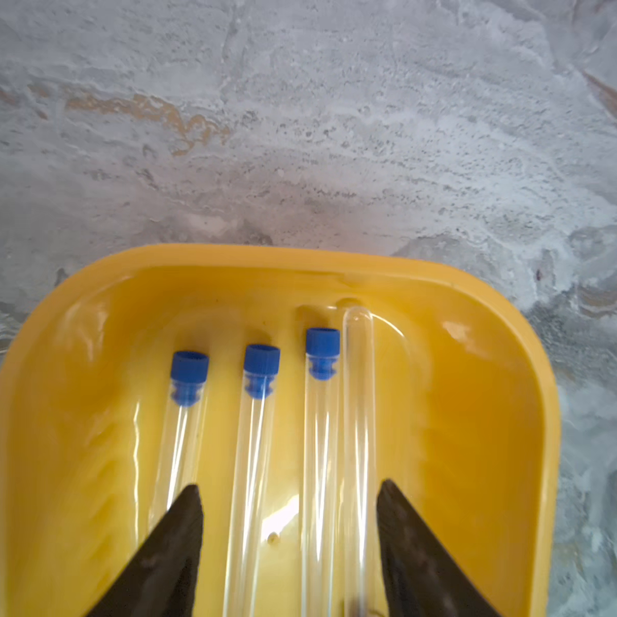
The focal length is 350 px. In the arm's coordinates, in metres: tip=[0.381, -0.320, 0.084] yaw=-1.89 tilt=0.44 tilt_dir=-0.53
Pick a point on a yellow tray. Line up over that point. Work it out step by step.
Yellow tray: at (467, 399)
Spot straight below the gripper: (277, 414)
Offset right in the picture ≈ 0.074 m
Offset up in the picture ≈ 0.013 m
Picture right, in the arm's axes = (cos(yaw), sin(yaw)) = (cos(-1.89), sin(-1.89)) = (-0.314, -0.949)
Picture up, in the arm's axes = (-sin(yaw), cos(yaw)) = (0.949, -0.314)
Move = offset right × picture right + offset up × picture up = 0.074 × (-0.314, -0.949) + 0.013 × (0.949, -0.314) = (-0.011, -0.074) m
Goal = tip + move = (0.381, -0.320) + (-0.011, -0.074) = (0.370, -0.394) m
Distance to move = √((-0.011)² + (-0.074)²) = 0.075 m
Lined up already (within 0.02 m)? 0.075 ≥ 0.02, so no
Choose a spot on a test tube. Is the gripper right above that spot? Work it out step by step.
Test tube: at (261, 361)
Spot straight below the gripper: (277, 414)
Offset right in the picture ≈ -0.008 m
Offset up in the picture ≈ 0.026 m
Picture right, in the arm's axes = (cos(yaw), sin(yaw)) = (cos(-1.89), sin(-1.89)) = (-0.314, -0.949)
Picture up, in the arm's axes = (-sin(yaw), cos(yaw)) = (0.949, -0.314)
Move = offset right × picture right + offset up × picture up = -0.008 × (-0.314, -0.949) + 0.026 × (0.949, -0.314) = (0.027, -0.001) m
Goal = tip + move = (0.381, -0.320) + (0.027, -0.001) = (0.408, -0.321) m
Distance to move = √(0.027² + (-0.001)²) = 0.027 m
Lined up (within 0.02 m)? 0.027 ≥ 0.02, so no
